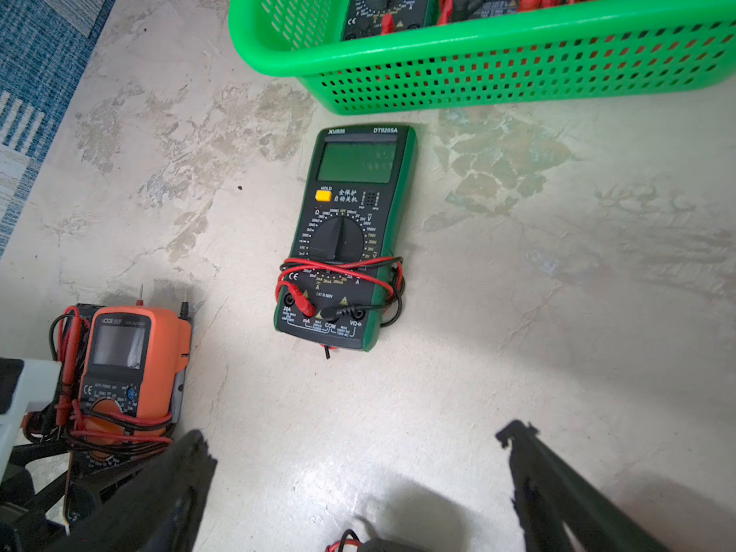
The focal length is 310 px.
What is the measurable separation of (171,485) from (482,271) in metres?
0.213

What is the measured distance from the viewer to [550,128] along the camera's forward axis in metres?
0.242

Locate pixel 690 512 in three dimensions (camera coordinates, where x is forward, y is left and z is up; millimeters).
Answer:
(177, -176, -121)

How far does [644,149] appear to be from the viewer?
221 millimetres

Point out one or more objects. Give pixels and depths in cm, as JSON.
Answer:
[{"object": "basket", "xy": [494, 47], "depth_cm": 17.1}, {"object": "table", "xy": [591, 286], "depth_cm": 21.2}, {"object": "green multimeter", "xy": [347, 240], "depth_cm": 23.5}]

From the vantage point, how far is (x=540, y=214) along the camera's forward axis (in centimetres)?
23.1

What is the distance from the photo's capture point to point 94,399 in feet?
0.822

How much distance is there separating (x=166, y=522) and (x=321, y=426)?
6.74 inches

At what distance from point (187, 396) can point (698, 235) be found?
0.406 meters

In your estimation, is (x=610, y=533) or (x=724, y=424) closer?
(x=610, y=533)

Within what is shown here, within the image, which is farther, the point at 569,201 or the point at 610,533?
the point at 569,201

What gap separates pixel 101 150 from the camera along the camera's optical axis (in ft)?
1.313

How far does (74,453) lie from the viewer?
0.254 meters

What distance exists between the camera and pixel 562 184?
0.759 feet

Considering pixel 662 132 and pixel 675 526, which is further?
pixel 662 132

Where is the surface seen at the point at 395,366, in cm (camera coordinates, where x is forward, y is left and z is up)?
(23.6, -2.0, -6.4)

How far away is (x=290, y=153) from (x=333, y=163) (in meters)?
0.076

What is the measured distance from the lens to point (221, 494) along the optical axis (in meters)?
0.253
